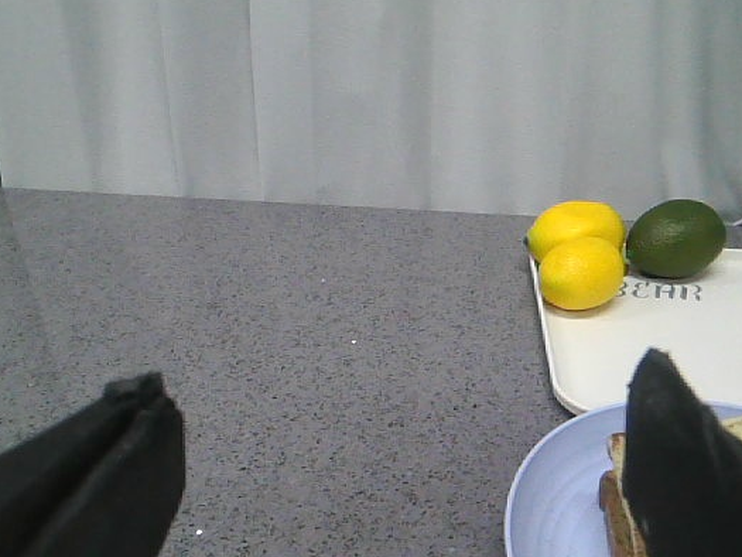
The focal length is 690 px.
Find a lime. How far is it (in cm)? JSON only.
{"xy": [679, 236], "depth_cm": 57.9}
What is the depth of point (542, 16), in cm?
66.8
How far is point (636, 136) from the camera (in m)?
0.71
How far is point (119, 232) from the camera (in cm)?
67.7
